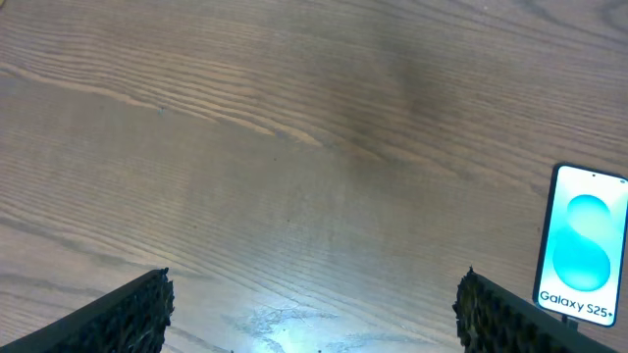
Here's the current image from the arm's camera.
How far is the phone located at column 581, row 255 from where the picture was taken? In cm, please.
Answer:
33.0 cm
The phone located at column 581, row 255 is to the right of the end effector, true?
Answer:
Yes
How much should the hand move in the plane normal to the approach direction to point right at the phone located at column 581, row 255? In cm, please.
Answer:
Right by 27.8 cm, down by 14.7 cm
